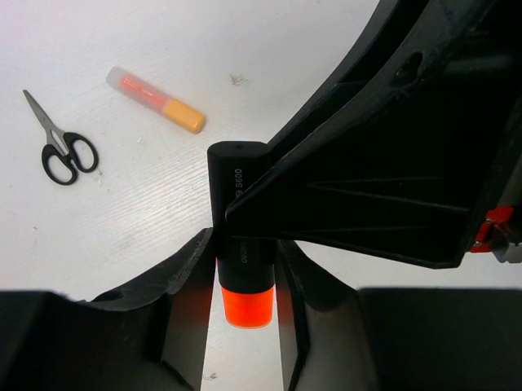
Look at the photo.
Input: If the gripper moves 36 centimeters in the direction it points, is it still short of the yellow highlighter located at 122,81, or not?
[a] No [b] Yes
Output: [a] No
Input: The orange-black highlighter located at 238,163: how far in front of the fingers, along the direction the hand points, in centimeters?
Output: 0.6 centimeters.
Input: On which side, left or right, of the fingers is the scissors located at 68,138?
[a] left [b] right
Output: [a] left
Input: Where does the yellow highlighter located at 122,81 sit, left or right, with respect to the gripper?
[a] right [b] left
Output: [b] left
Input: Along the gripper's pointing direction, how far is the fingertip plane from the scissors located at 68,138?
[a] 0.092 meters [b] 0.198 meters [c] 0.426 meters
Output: [b] 0.198 meters
